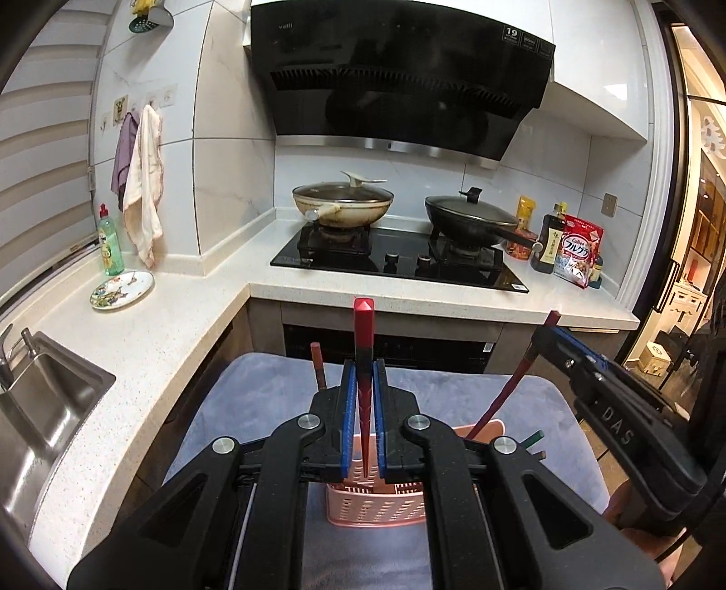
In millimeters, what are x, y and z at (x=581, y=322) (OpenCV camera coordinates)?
(658, 84, 656)

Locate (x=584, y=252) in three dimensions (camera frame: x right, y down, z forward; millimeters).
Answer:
(841, -161, 814)

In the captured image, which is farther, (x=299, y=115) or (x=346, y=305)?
(x=299, y=115)

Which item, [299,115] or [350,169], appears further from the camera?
[350,169]

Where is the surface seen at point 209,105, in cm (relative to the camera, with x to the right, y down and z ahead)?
(-38.5, -47.3, 49.9)

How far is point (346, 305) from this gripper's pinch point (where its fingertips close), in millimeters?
531

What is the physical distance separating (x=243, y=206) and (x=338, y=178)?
1.379ft

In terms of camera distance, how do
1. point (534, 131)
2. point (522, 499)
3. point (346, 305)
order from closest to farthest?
point (522, 499)
point (346, 305)
point (534, 131)

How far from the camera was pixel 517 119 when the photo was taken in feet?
2.370

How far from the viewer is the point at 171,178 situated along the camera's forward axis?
1.727 ft

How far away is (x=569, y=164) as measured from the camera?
93.9cm

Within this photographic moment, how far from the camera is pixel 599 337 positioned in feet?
2.284

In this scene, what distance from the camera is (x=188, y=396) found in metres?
0.398

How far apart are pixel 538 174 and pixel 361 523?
1349 millimetres

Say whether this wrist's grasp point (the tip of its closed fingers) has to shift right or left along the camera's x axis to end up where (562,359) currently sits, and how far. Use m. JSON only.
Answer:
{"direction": "right", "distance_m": 0.114}

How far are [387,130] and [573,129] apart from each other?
2.989 ft

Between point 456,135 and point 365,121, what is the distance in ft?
1.103

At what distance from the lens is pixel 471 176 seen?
1.033 metres

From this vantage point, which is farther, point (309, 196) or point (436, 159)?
point (436, 159)

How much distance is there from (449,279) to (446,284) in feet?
0.110

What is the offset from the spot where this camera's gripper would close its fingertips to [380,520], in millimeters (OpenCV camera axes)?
(19, 230, 117)

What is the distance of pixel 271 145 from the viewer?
0.966 meters

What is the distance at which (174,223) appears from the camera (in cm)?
58.4

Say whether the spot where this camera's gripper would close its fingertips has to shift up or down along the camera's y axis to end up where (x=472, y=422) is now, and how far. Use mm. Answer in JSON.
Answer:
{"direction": "down", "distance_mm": 183}

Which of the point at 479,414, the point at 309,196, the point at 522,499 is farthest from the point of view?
the point at 309,196

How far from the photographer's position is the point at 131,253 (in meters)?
0.625

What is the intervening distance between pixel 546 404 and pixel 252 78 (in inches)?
46.85
